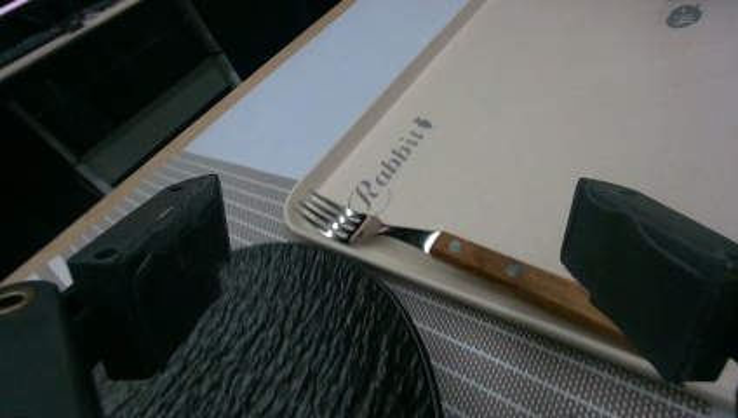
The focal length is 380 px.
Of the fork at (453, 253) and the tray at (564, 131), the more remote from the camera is the tray.
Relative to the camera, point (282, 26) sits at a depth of 188.6cm.
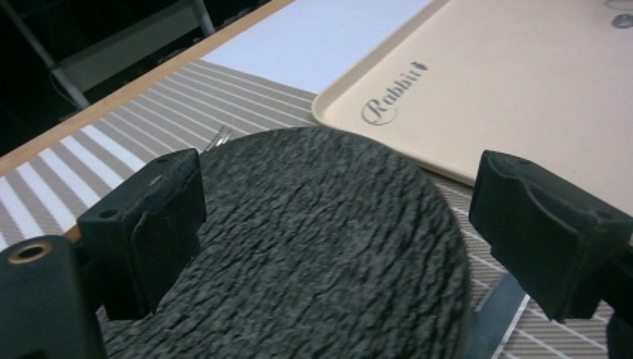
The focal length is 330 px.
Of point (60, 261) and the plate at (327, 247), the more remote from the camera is the plate at (327, 247).
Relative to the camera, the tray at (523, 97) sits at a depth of 25.3cm.
